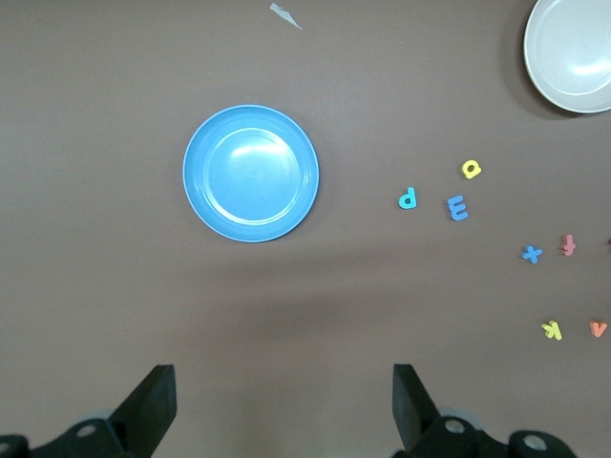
- viewer distance to the point at 118,157: 55.4 cm.
- Distance (the point at 199,218, the point at 572,361): 65.4 cm.
- the point at 572,361 distance to camera: 61.1 cm.
- depth at the point at 199,218: 56.9 cm.
- farther one between the point at 332,367 and the point at 426,20: The point at 332,367.
- depth reading for the point at 478,344: 60.5 cm.
- depth at the point at 539,415: 62.6 cm.
